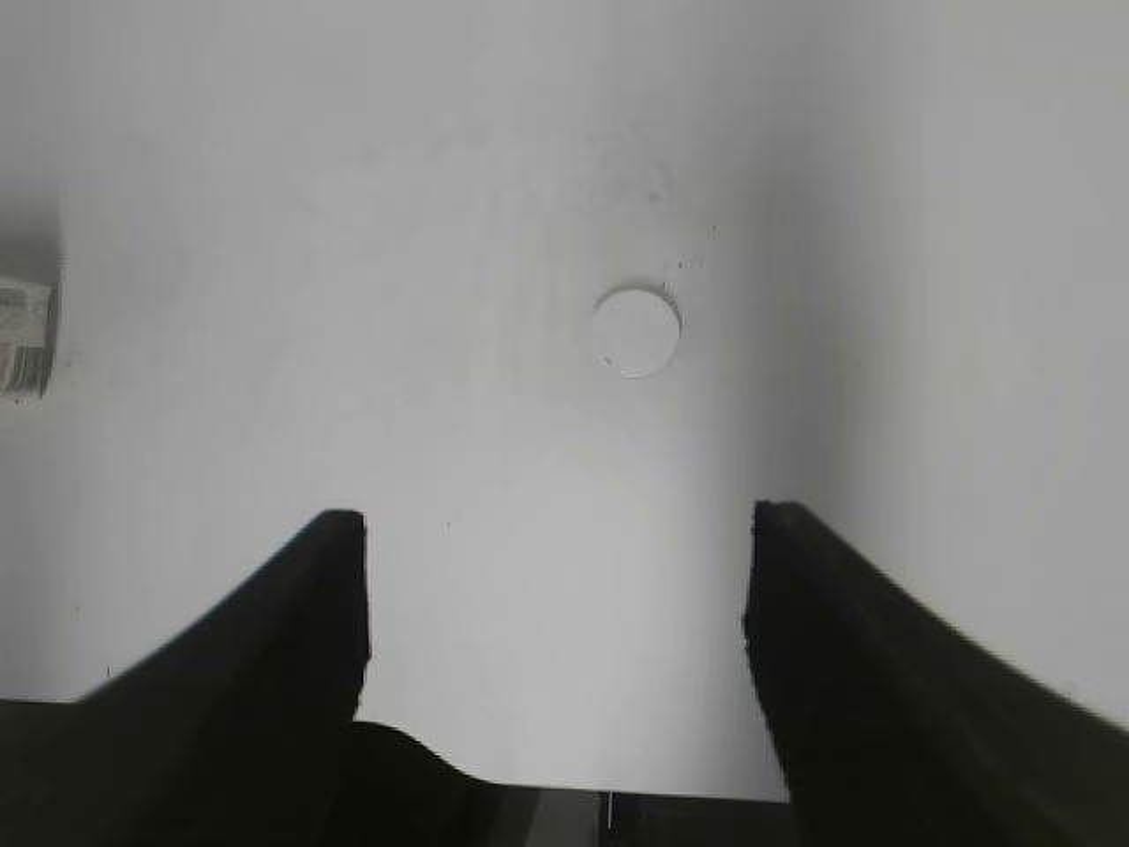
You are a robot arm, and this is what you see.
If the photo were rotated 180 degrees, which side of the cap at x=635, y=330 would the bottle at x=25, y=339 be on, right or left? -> right
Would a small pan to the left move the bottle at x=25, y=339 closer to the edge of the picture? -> no
